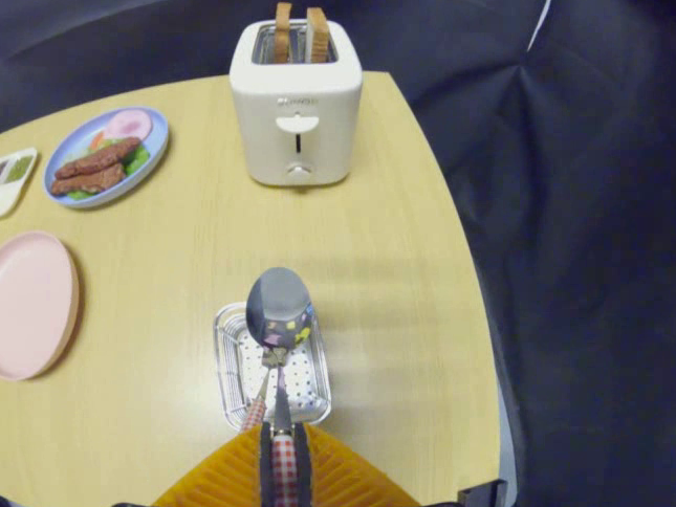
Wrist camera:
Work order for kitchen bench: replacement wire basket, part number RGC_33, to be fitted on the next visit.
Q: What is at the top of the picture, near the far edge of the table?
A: It is a toaster.
Q: So how far away from us is the surface at 479,487 in this picture in centimetres?
A: roughly 25.0 cm
Q: Find the real distance, not the image one, between the steel spoon at 279,309 and the wooden table at 390,265. [centimetres]
A: roughly 22.6 cm
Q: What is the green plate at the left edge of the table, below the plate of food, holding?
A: That plate is pink rather than green, and nothing can be seen on it.
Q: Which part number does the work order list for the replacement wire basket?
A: The work order lists part number RGC_33.
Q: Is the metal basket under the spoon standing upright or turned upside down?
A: The basket is standing upright with its open side facing up.
Q: How far is the surface at 466,223 from where the picture was taken in centimetres?
A: roughly 98.5 cm
Q: Compared with the steel spoon at 279,309, is the wooden table at 390,265 closer to the camera? Reply YES or NO.
A: NO
